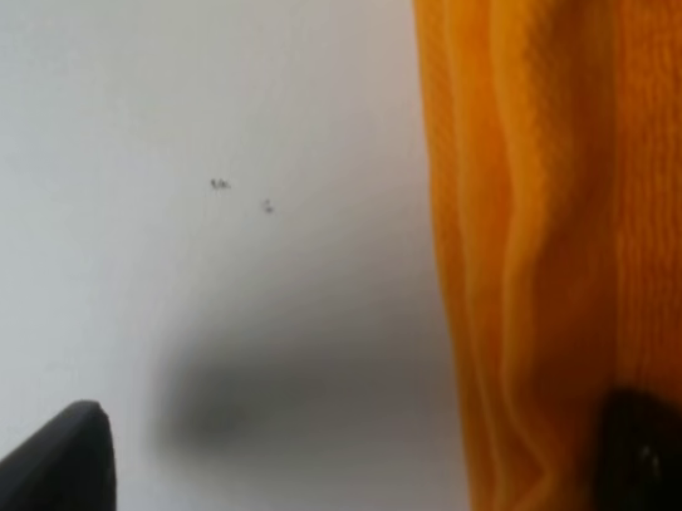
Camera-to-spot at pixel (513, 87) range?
~101 millimetres
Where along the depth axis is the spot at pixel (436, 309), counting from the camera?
~124 millimetres
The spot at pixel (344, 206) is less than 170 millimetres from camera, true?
yes
